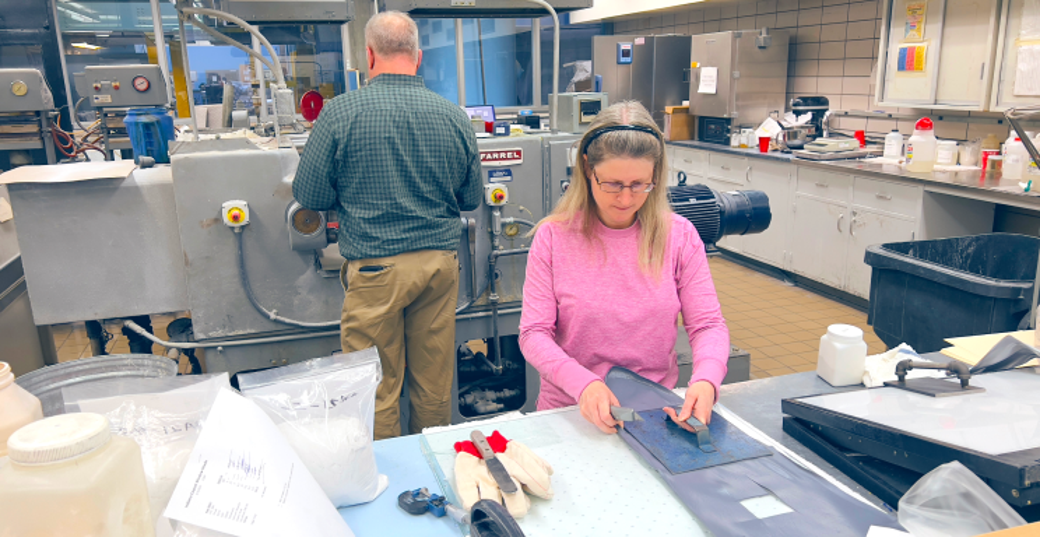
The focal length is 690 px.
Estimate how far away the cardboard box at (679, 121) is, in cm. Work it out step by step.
Edges: (679, 105), (679, 140)
Physical size: about 30.2 cm
Apparent size = 140 - 105 = 35 px
Depth = focal length * physical size / apparent size = 690 * 30.2 / 35 = 595.4 cm
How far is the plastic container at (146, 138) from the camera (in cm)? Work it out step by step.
Edges: (155, 107), (155, 162)
Physical size: about 21.2 cm
Apparent size = 162 - 107 = 55 px
Depth = focal length * physical size / apparent size = 690 * 21.2 / 55 = 266.0 cm
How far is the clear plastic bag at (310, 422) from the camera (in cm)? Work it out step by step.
Edges: (339, 353), (338, 507)
Physical size: about 22.5 cm
Apparent size = sqrt((339 - 338)^2 + (507 - 353)^2) = 154 px
Depth = focal length * physical size / apparent size = 690 * 22.5 / 154 = 100.8 cm
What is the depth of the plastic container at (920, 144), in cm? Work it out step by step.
Edges: (924, 117), (920, 172)
Physical size: about 31.8 cm
Apparent size = sqrt((924 - 920)^2 + (172 - 117)^2) = 55 px
Depth = focal length * physical size / apparent size = 690 * 31.8 / 55 = 398.9 cm
